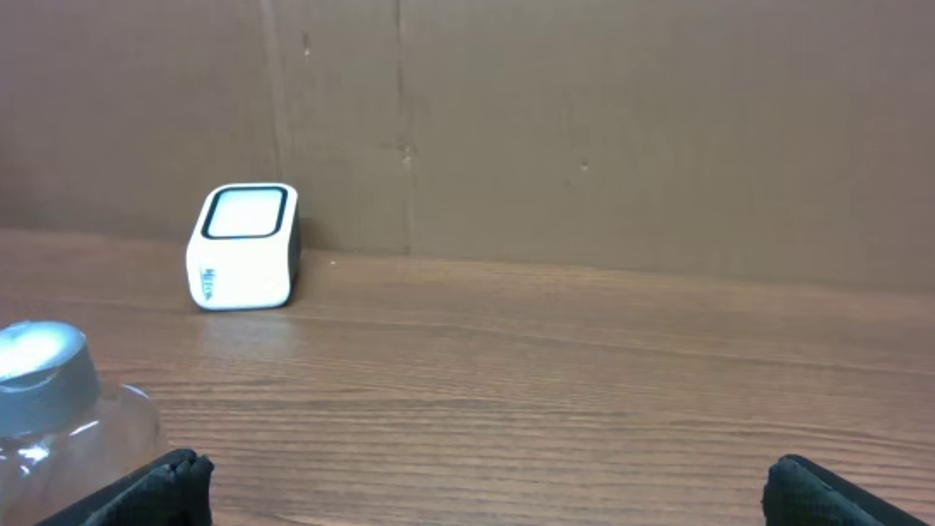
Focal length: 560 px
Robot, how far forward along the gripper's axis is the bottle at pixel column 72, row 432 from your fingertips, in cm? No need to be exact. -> About 7 cm.
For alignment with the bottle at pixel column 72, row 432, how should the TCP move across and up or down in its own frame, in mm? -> Move 139 mm to the left and 49 mm down.
